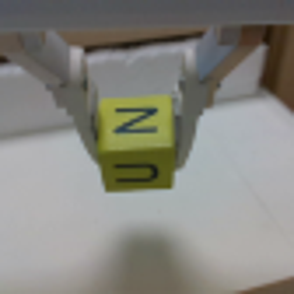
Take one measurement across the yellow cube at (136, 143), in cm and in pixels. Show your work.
Physical size ≈ 3.5 cm
Opposite edges: (99, 143), (173, 143)
Size in the image = 173 - 99 = 74 px
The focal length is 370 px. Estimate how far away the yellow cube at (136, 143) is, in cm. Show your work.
Depth = focal length · physical size / size in the image = 370 · 3.5 / 74 = 17.5 cm
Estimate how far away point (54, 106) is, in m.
0.301
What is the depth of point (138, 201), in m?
0.255
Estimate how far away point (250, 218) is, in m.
0.245
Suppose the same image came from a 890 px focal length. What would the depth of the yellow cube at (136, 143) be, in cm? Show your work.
Depth = focal length · physical size / size in the image = 890 · 3.5 / 74 = 42.1 cm
